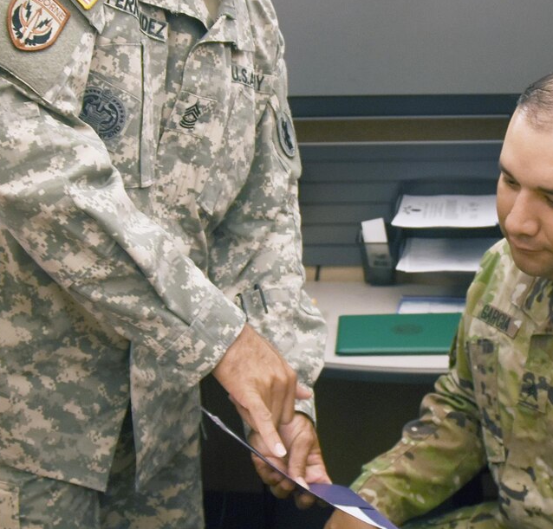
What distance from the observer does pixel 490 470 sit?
1367mm

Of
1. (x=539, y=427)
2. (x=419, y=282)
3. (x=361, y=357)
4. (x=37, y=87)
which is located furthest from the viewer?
(x=419, y=282)

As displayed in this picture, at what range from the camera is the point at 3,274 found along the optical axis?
1.07 m

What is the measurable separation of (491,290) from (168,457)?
0.48 m

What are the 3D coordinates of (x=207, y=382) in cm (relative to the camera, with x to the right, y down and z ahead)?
(-15, 26, 218)

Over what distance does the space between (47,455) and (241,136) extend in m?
0.44

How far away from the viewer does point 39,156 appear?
0.89 m

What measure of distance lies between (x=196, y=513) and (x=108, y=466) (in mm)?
237

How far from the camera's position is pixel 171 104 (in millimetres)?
1117

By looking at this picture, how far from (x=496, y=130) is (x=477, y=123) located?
0.14 ft

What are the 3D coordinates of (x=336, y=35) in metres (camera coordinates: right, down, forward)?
(0.11, -0.43, 1.78)

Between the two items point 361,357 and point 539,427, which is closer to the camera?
point 539,427

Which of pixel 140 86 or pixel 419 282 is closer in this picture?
pixel 140 86

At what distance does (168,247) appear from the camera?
96 centimetres

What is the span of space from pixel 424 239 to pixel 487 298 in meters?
0.66

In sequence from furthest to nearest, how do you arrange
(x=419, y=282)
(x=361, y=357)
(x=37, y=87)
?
1. (x=419, y=282)
2. (x=361, y=357)
3. (x=37, y=87)

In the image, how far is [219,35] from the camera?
1137mm

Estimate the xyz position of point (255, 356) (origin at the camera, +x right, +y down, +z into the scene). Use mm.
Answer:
(-21, 93, 990)

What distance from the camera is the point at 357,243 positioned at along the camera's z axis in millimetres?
2087

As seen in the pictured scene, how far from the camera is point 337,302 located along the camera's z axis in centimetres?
193

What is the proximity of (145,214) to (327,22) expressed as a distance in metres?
0.86

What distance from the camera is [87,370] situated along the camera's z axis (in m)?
1.11

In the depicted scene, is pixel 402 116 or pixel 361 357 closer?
pixel 361 357
